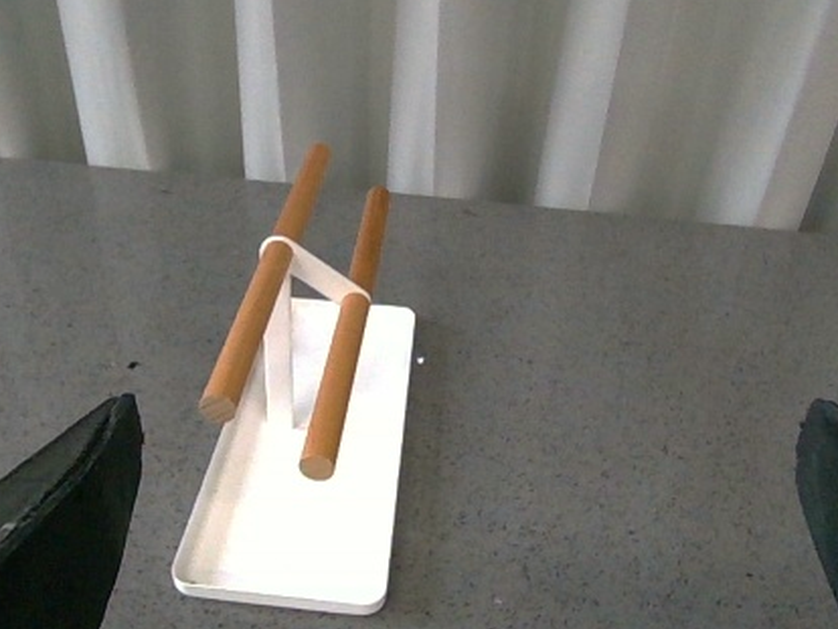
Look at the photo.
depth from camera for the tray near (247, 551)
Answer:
Roughly 0.408m
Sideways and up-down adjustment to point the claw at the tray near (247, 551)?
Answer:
0.080m to the left, 0.262m down
